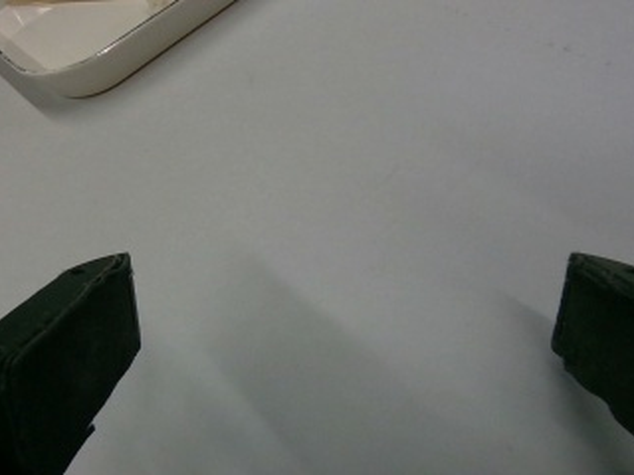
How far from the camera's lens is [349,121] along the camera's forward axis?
0.500 ft

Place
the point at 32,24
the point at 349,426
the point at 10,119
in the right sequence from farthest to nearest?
the point at 32,24, the point at 10,119, the point at 349,426

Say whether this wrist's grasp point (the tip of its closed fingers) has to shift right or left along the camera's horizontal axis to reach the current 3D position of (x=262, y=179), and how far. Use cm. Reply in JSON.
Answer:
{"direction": "left", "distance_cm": 2.4}

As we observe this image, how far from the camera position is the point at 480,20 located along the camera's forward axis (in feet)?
0.562

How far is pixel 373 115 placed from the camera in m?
0.152

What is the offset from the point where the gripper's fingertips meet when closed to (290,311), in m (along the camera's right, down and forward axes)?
(-0.013, 0.014, 0.004)

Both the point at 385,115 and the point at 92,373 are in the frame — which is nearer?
the point at 92,373

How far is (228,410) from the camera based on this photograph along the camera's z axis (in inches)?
4.11

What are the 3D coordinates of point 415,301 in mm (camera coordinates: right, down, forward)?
(25, 17, 112)

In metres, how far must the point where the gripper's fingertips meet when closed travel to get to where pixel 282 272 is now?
0.019

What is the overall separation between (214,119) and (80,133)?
0.197 ft

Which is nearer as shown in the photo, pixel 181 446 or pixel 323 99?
pixel 181 446

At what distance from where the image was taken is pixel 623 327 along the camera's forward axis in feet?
0.230

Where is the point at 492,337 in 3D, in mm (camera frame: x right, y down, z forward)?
(42, 24, 104)

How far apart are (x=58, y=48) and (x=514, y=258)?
0.233 metres

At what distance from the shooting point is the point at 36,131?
0.181 m

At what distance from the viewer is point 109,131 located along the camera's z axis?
0.567ft

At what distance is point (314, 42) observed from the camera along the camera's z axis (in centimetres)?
18.2

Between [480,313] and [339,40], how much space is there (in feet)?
0.420

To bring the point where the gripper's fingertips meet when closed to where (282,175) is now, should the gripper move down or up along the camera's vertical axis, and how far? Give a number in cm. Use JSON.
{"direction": "up", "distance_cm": 2.7}

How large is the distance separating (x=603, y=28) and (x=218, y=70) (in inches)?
5.81

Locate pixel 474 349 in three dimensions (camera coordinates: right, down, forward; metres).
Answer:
(0.037, 0.027, 0.103)

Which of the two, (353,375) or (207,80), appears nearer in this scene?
(353,375)

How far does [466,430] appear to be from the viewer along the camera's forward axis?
94mm

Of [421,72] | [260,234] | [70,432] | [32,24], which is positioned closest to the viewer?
[70,432]

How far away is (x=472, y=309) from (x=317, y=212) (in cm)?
5.2
